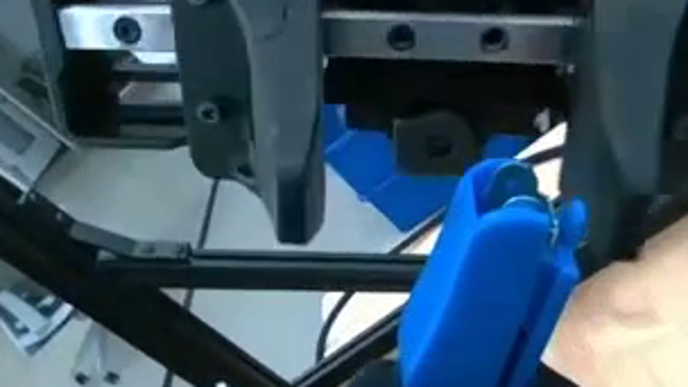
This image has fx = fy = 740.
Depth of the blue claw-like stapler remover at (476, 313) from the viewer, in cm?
8.6 cm

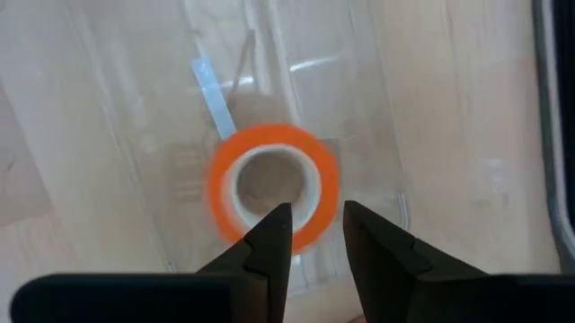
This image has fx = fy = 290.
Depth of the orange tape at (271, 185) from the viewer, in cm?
16.5 cm

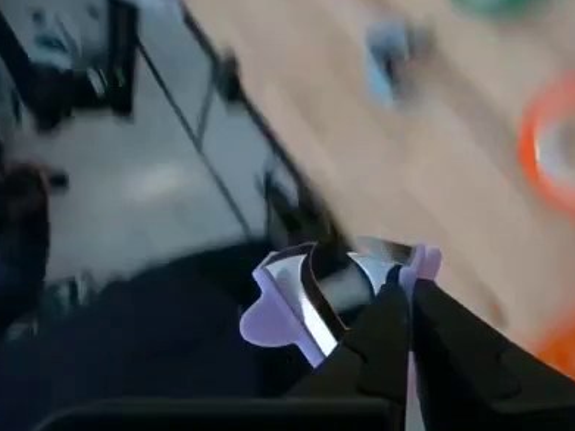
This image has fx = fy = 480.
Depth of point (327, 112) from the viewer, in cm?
40.2 cm

